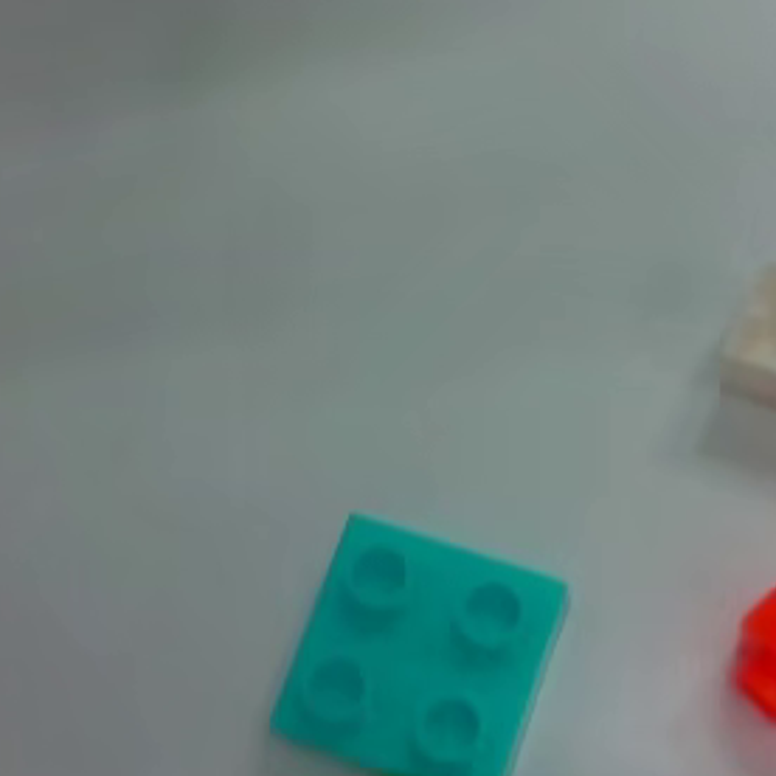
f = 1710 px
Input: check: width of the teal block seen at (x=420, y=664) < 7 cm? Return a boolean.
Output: true
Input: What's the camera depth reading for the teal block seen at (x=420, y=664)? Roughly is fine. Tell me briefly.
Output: About 22 cm from the camera.
